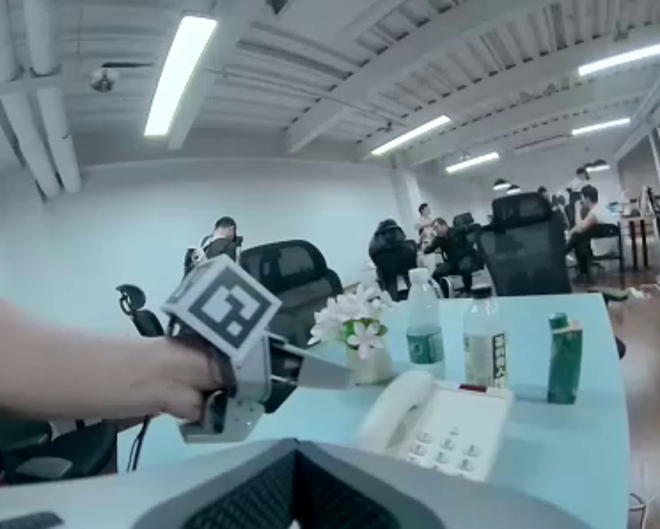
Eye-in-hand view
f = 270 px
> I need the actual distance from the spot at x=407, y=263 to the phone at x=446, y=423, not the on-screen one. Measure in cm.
271.0cm.
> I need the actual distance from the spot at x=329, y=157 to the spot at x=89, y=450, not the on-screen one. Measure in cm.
431.9cm.
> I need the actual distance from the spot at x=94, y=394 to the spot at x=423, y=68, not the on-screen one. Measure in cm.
399.5cm.
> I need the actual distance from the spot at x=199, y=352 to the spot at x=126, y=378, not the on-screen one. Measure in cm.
6.3cm.
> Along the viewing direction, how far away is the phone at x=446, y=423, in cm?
28.1cm.
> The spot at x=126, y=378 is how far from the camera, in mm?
161mm.
